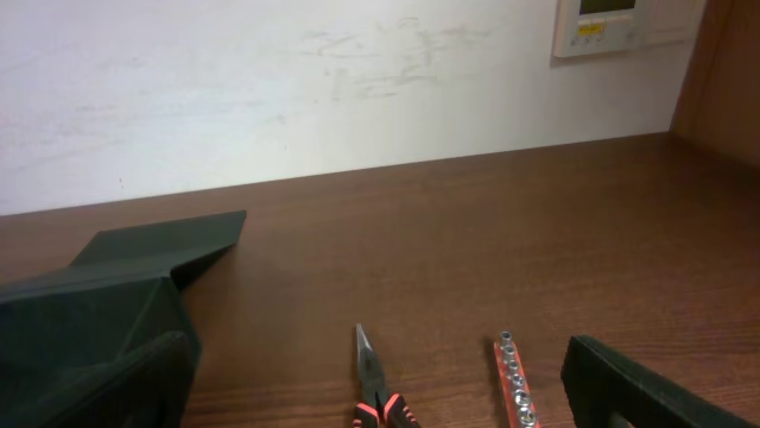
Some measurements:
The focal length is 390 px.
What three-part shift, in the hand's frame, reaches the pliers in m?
0.000 m right, 0.161 m down, 0.117 m forward

